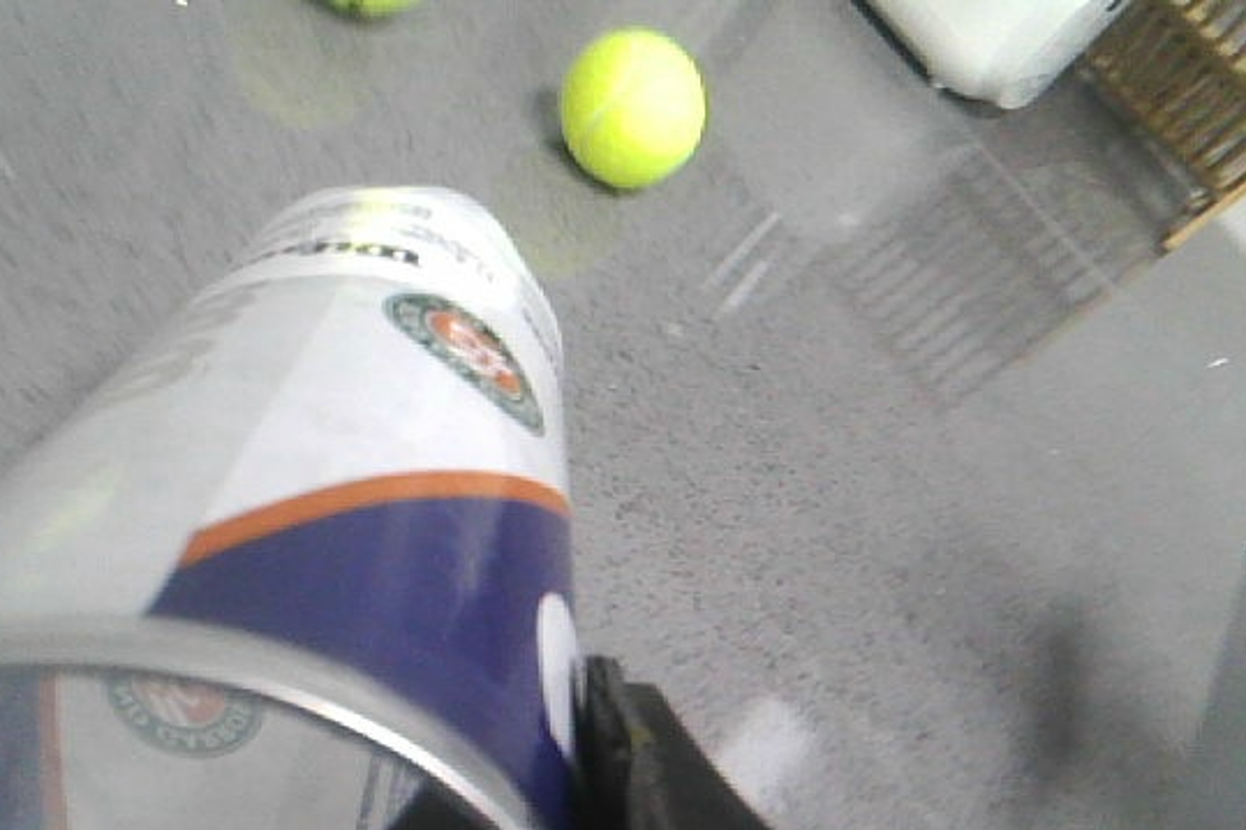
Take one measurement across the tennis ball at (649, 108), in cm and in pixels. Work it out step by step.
Real size ≈ 6.5 cm
Edge pixels: (562, 108), (703, 108)
Size in pixels = 703 - 562 = 141 px
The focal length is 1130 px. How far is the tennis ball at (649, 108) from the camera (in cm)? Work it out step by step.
Distance = focal length * real size / size in pixels = 1130 * 6.5 / 141 = 52.1 cm
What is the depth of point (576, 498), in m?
0.406
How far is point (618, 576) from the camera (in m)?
0.394
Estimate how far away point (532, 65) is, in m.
0.569
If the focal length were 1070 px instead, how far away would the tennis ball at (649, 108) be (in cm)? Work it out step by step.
Distance = focal length * real size / size in pixels = 1070 * 6.5 / 141 = 49.3 cm
